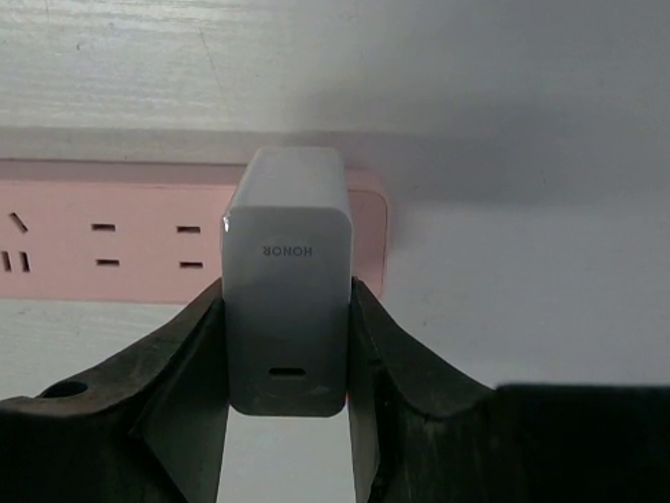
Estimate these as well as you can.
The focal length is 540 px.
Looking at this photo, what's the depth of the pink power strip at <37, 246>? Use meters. 0.172 m
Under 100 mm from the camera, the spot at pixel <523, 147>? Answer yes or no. no
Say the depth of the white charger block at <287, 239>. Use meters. 0.115 m
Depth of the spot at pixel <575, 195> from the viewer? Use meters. 0.195 m
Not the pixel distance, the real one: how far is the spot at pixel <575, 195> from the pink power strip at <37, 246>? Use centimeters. 18.6 cm
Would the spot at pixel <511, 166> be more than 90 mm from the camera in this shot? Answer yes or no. yes
